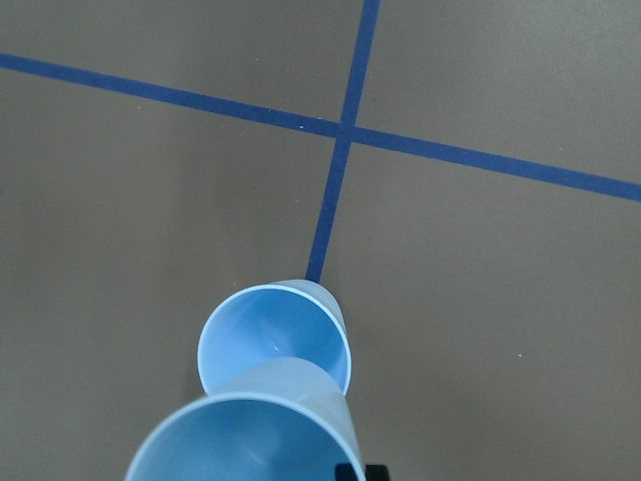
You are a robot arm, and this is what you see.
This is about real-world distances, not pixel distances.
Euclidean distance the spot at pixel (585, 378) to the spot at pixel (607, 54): 19.7 centimeters
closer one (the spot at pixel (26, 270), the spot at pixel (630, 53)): the spot at pixel (630, 53)
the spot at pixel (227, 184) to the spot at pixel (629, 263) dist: 25.6 centimeters
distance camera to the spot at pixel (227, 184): 30.8 centimeters
